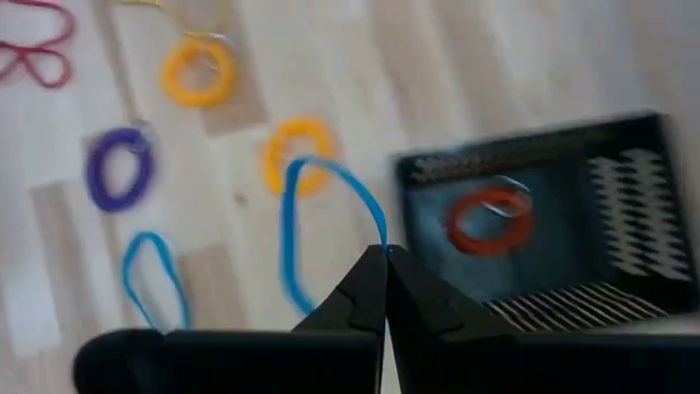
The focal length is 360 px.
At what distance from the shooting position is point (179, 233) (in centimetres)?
24.6

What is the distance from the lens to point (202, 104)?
251 mm

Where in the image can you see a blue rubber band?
(292, 236)

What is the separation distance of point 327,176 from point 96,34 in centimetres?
20.1

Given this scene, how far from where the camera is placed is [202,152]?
0.822 feet

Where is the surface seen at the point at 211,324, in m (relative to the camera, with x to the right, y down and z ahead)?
(-0.096, 0.086, 0.242)

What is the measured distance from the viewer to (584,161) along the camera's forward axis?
24.1 cm

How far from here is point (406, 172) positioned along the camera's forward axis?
20.6 centimetres

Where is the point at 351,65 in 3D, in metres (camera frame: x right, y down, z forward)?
(0.000, -0.096, 0.254)

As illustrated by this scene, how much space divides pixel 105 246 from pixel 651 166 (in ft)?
1.155

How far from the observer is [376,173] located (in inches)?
9.78

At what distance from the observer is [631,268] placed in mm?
223

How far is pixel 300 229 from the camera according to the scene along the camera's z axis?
9.69 inches

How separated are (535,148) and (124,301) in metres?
0.289

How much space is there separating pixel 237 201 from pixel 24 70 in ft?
0.607
